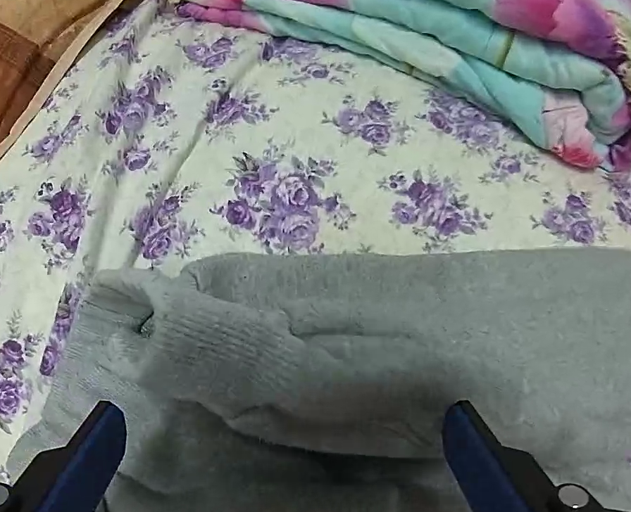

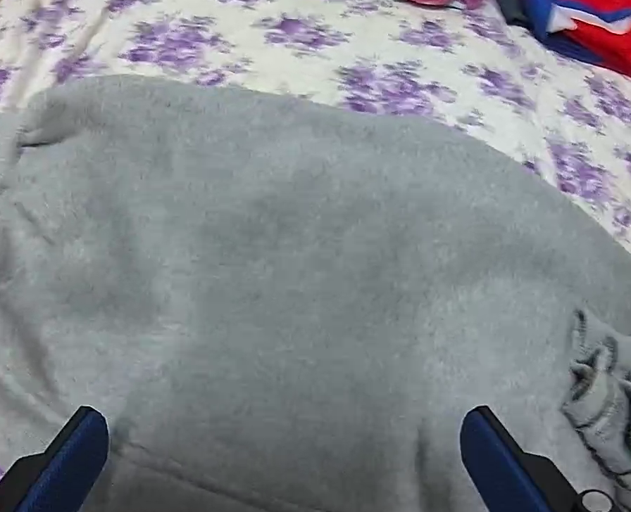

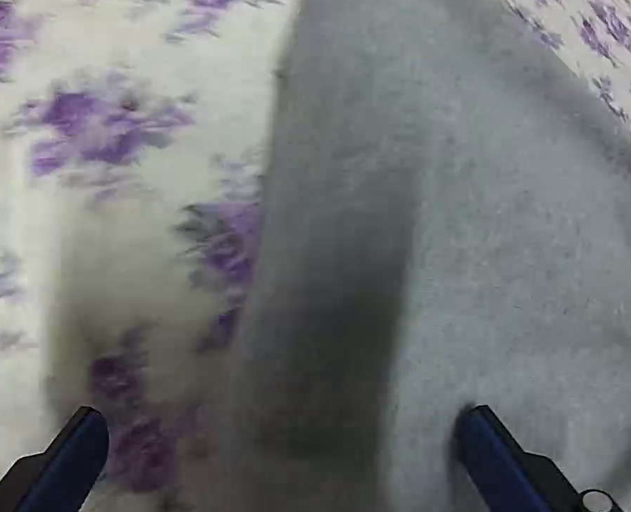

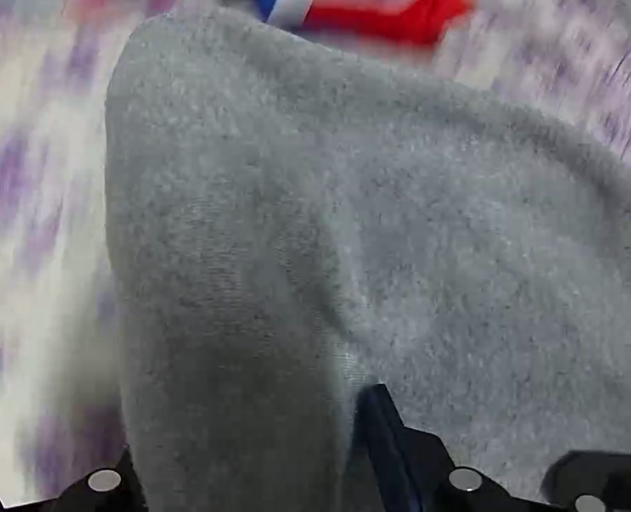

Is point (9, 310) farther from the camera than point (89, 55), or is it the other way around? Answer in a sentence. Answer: Point (89, 55) lies farther out.
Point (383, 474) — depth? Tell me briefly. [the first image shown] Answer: Somewhere near 0.159m.
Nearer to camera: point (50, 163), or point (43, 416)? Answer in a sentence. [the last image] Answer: Point (43, 416) is closer.
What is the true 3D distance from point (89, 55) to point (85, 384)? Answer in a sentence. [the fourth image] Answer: That's roughly 0.213m.
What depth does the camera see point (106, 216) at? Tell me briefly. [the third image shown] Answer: About 0.123m.
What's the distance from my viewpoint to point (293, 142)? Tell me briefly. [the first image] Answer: 0.270m from the camera.
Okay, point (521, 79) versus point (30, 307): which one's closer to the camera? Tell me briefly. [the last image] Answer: Should be point (30, 307).
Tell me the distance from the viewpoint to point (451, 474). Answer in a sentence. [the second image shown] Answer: It's roughly 0.139m from the lens.
